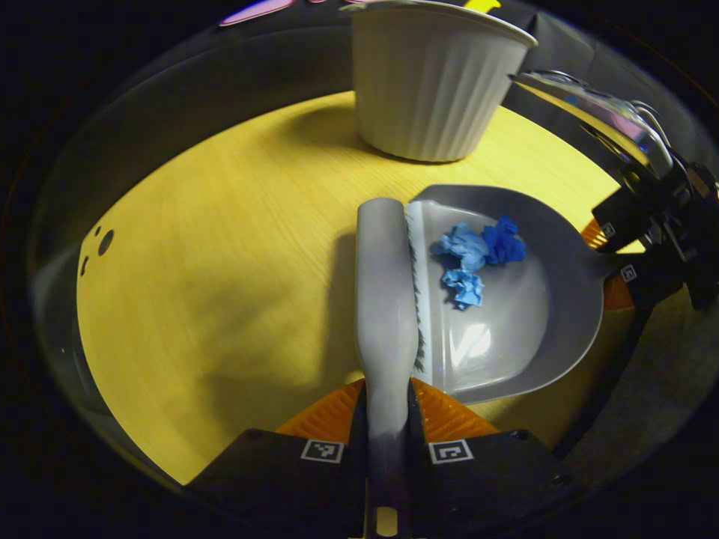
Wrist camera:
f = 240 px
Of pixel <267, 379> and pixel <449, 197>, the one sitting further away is pixel <449, 197>.
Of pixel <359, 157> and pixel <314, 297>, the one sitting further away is pixel <359, 157>.
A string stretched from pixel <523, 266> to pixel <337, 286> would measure 16.7 centimetres.
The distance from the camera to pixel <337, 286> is 18.3 centimetres.
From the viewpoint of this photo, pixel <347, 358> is 16.2 centimetres away.
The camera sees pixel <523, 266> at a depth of 18.2 centimetres.
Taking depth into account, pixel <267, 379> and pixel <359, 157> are 27.3 centimetres apart.
